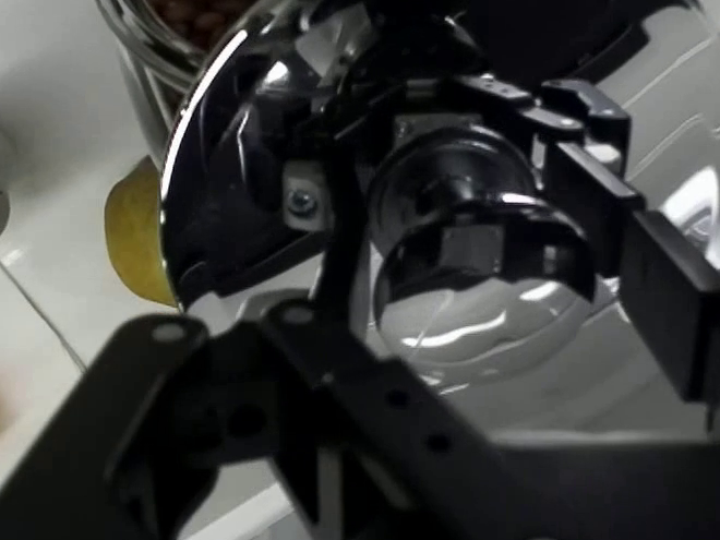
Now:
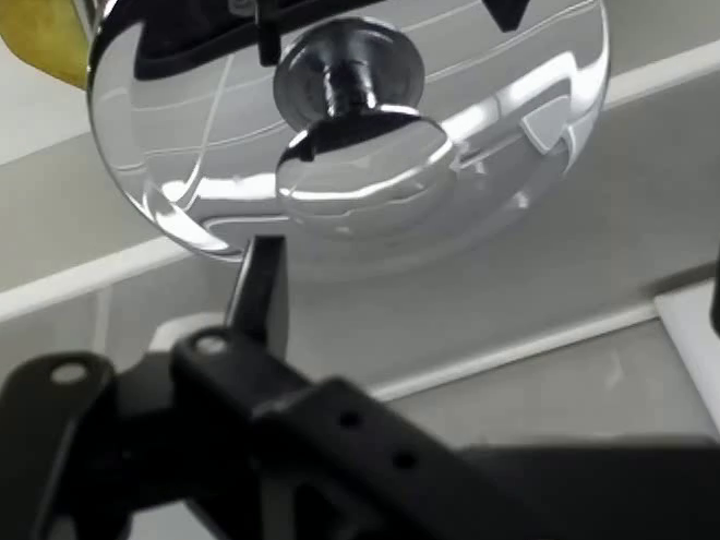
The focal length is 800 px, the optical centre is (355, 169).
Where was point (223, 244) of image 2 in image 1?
hidden
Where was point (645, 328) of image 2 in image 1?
out of view
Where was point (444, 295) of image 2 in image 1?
hidden
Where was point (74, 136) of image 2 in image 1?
hidden
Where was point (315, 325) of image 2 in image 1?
hidden
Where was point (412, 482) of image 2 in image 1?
on the gripper
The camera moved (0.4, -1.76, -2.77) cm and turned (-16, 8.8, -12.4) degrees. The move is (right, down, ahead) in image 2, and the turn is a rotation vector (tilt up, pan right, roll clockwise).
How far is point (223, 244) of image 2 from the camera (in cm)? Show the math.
Same point in image 1: hidden, so can't triangulate
Estimated depth ≈ 22.3 cm
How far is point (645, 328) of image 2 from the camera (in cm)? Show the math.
Same point in image 1: out of view, so can't triangulate
Estimated depth ≈ 26.9 cm
